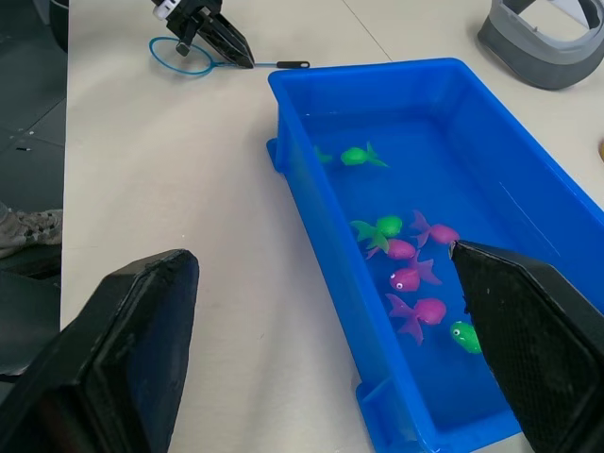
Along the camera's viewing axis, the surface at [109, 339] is 5.7 cm out.
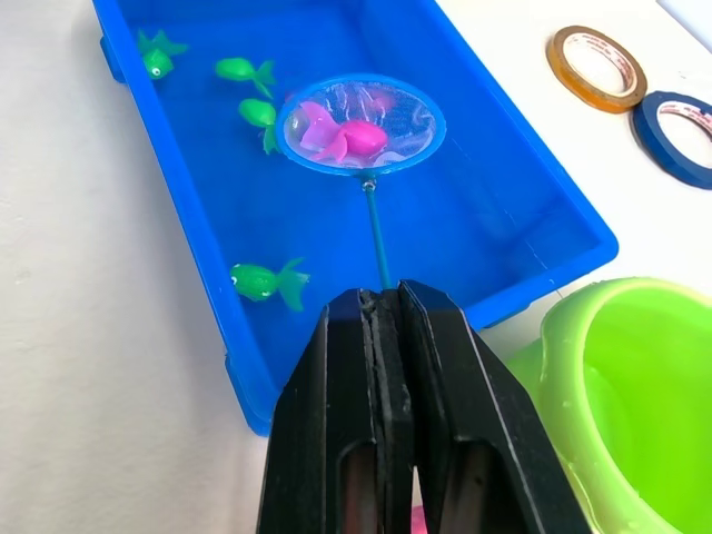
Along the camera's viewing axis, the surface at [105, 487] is 19.6 cm out.
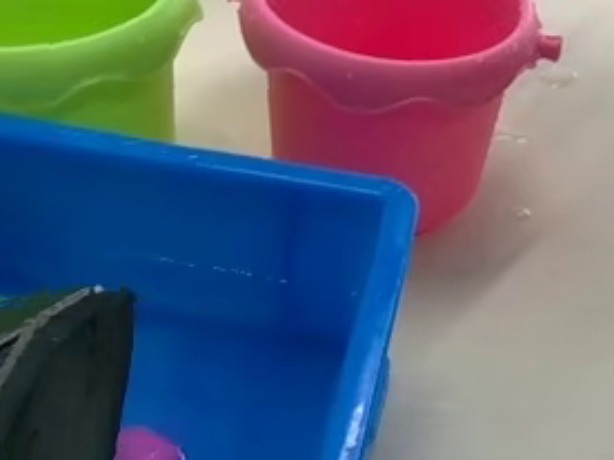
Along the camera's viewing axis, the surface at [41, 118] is 31.8 cm out.
